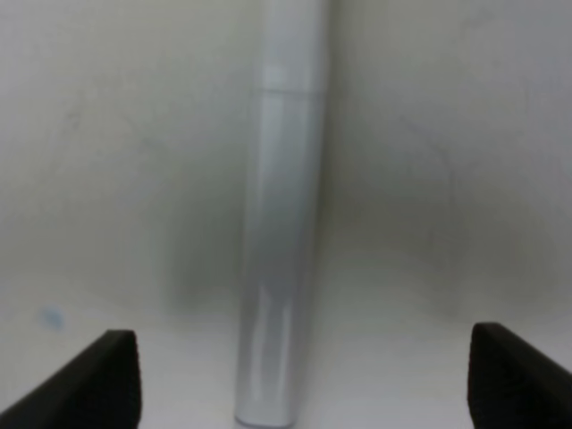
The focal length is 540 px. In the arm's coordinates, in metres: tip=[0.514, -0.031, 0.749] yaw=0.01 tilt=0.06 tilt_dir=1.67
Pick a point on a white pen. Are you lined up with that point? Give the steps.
White pen: pixel (281, 223)
Spot straight below the gripper: (303, 308)
Error right in the picture ≈ -0.006 m
Error up in the picture ≈ 0.023 m
Picture right, in the arm's axes = (cos(yaw), sin(yaw)) = (cos(0.01), sin(0.01)) = (1.000, 0.010)
Picture up, in the arm's axes = (-sin(yaw), cos(yaw)) = (-0.010, 1.000)
Move = error right × picture right + error up × picture up = -0.006 × (1.000, 0.010) + 0.023 × (-0.010, 1.000) = (-0.006, 0.023) m
Target = tip + move = (0.514, -0.031) + (-0.006, 0.023) = (0.508, -0.008) m
Distance to move = √((-0.006)² + 0.023²) = 0.024 m
Lined up (within 0.02 m)? 0.024 ≥ 0.02, so no
